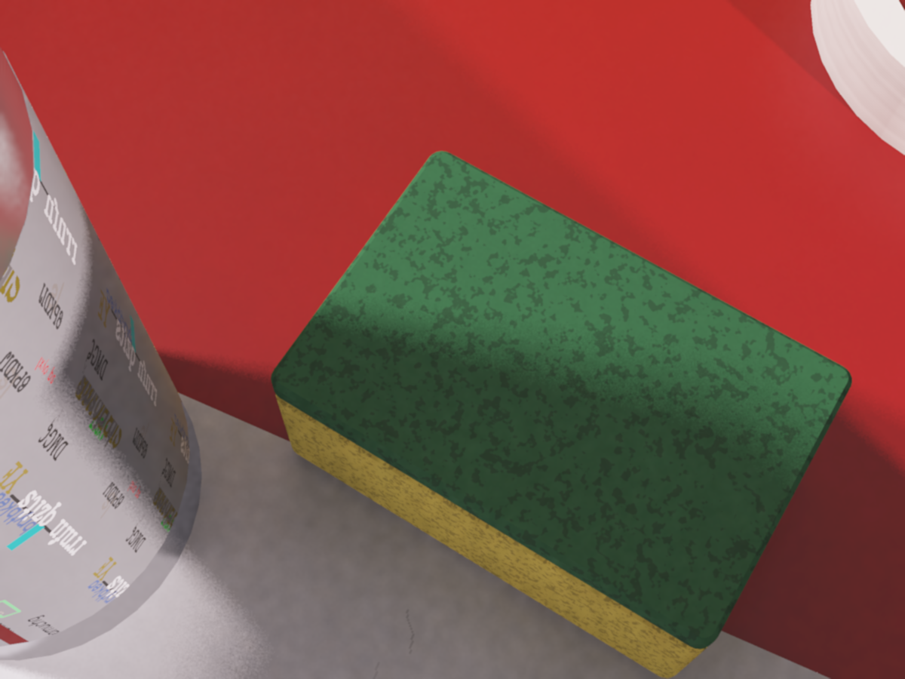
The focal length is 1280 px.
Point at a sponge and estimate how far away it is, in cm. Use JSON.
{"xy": [558, 410], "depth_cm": 22.7}
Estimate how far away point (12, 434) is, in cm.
16.6
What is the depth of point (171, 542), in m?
0.25
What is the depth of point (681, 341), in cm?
23.3
